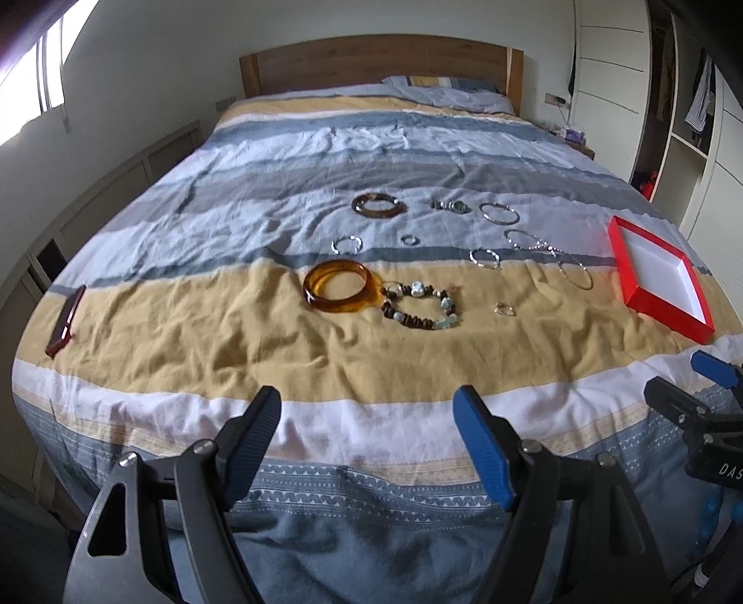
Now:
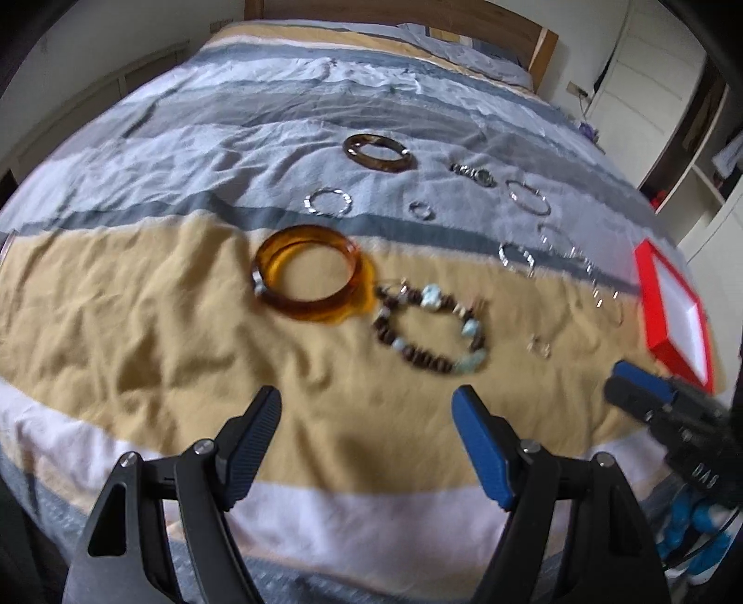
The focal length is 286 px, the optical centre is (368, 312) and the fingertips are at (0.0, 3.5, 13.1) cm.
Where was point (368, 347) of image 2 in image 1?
[378, 319]
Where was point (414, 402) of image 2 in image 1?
[409, 345]
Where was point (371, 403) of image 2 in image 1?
[382, 349]
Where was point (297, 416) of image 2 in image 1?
[337, 362]
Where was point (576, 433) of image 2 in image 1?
[545, 363]
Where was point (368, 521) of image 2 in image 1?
[387, 419]
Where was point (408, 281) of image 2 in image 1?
[402, 282]
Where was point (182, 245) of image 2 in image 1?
[254, 279]
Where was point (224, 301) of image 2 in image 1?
[288, 306]
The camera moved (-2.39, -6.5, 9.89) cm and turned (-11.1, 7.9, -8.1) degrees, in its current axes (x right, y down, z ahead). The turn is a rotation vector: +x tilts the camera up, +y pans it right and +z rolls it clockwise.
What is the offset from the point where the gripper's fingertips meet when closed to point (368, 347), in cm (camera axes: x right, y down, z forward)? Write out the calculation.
Match in image 1: (378, 319)
Lens distortion: small
With the camera's turn undone = (378, 319) rotated by (11.1, -7.9, 8.1) degrees = (341, 262)
Disparity in y = 262 − 347 = -85 px
Pixels from centre = 262 − 312 = -50 px
Depth = (focal length × move down − pixels from centre × move ahead) / disparity = (286 × (-6.5) − (-50) × 9.89) / (-85) = (-1859 − (-494.5)) / (-85) = -1364.5 / (-85) = 16.1 cm
Right of the camera = (x − centre x) × depth / focal length = (368 − 368) × 16.1 / 286 = 0.0 cm
Down from the camera = (y − centre y) × depth / focal length = (347 − 312) × 16.1 / 286 = 2.0 cm
Offset = (right, down, depth) − fingertips = (0.0, 2.0, 16.1) − (0.0, 3.5, 13.1) = (0.0, -1.5, 3.0) cm
Would closing now pinch that exact spot? no
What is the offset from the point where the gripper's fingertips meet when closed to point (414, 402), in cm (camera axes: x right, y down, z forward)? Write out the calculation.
Match in image 1: (409, 345)
Lens distortion: small
With the camera's turn undone = (409, 345) rotated by (11.1, -7.9, 8.1) degrees = (368, 292)
Disparity in y = 292 − 402 = -110 px
Pixels from centre = 292 − 312 = -20 px
Depth = (focal length × move down − pixels from centre × move ahead) / disparity = (286 × (-6.5) − (-20) × 9.89) / (-110) = (-1859 − (-197.8)) / (-110) = -1661.2 / (-110) = 15.1 cm
Right of the camera ≈ 2.6 cm
Down from the camera ≈ 5.0 cm
Offset = (right, down, depth) − fingertips = (2.6, 5.0, 15.1) − (0.0, 3.5, 13.1) = (2.6, 1.5, 2.0) cm
Would closing now pinch that exact spot? no
